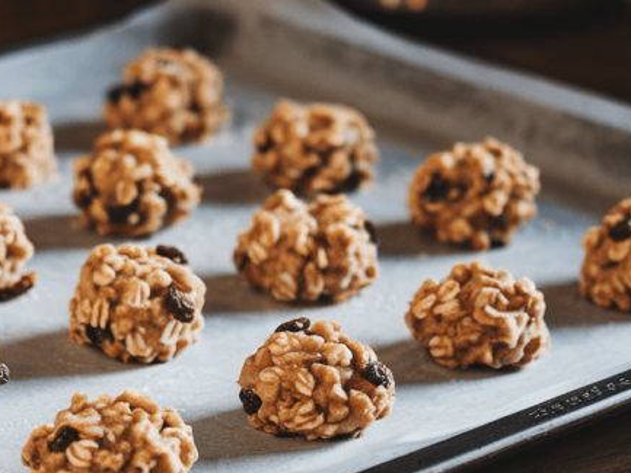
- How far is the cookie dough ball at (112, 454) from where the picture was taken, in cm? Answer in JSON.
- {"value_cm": 65.6}
